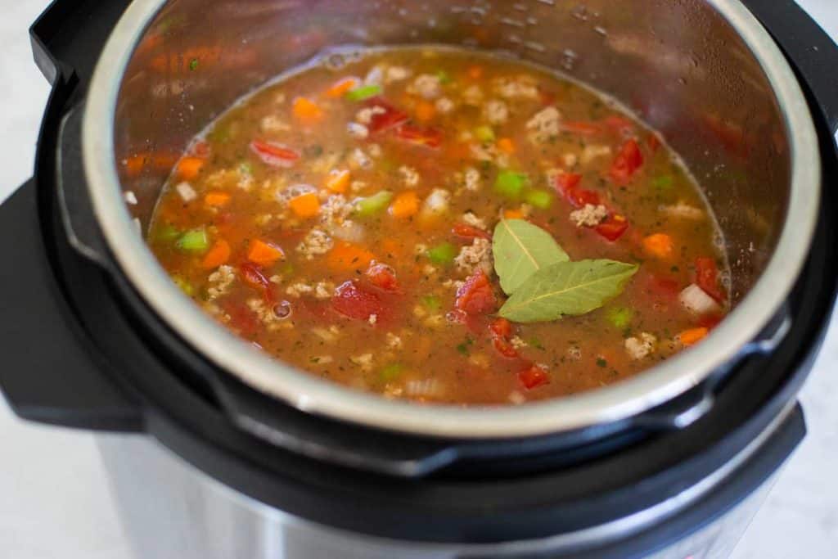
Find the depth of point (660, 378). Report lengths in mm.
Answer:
434 millimetres
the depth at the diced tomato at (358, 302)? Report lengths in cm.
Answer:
56.4 centimetres
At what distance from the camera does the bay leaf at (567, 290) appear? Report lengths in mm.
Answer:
562 millimetres
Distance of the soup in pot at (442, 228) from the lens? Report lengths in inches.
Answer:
23.4 inches
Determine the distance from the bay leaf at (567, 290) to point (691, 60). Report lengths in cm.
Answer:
11.3 centimetres
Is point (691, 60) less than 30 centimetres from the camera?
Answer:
nope
